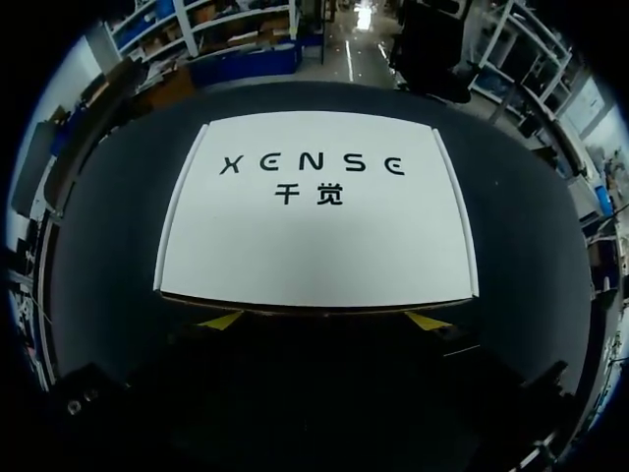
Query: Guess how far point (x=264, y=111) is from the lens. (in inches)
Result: 8.0 in
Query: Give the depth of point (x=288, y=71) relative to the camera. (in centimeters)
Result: 136.1 cm
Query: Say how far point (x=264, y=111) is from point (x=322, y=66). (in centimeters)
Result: 199.8 cm
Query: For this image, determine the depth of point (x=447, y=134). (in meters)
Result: 0.204 m
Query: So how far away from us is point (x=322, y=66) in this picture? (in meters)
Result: 1.459 m
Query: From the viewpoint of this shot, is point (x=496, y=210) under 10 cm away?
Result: no
